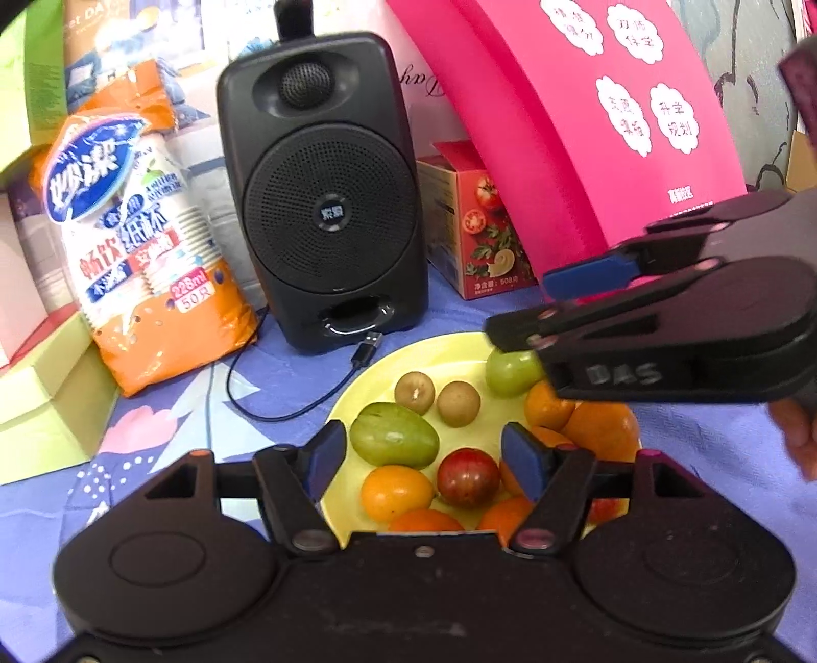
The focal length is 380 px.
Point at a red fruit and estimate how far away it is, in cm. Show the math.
Location: (468, 479)
Opposite edges: (436, 478), (501, 478)
Size in the image = 501 − 436 = 65 px
Physical size ≈ 3.2 cm
Depth = focal length × physical size ÷ size in the image = 380 × 3.2 ÷ 65 = 18.7 cm
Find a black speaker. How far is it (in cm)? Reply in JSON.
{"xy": [326, 193], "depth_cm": 22.5}
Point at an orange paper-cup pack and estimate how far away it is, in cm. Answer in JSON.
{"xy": [137, 245], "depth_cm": 22.5}
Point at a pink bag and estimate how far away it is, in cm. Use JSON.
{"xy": [603, 112], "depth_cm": 21.5}
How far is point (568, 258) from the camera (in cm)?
22.6
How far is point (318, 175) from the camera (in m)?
0.218
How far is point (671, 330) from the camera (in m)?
0.079
